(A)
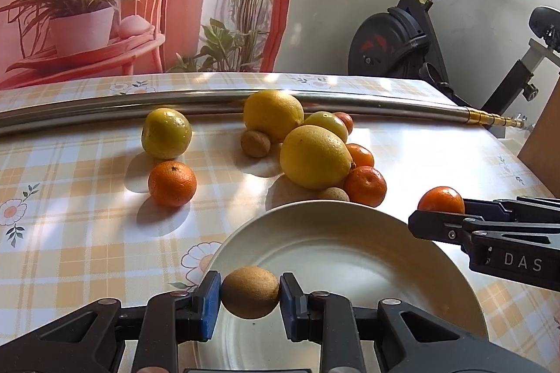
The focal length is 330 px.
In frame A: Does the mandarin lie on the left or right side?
Left
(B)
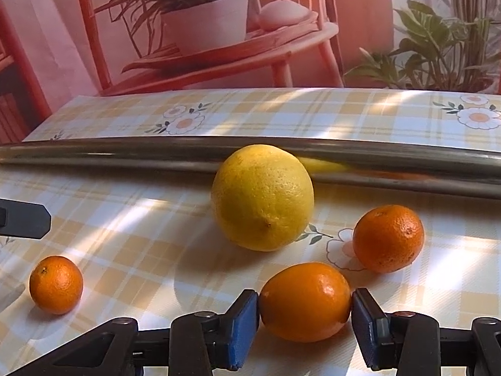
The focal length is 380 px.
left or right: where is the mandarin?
Left
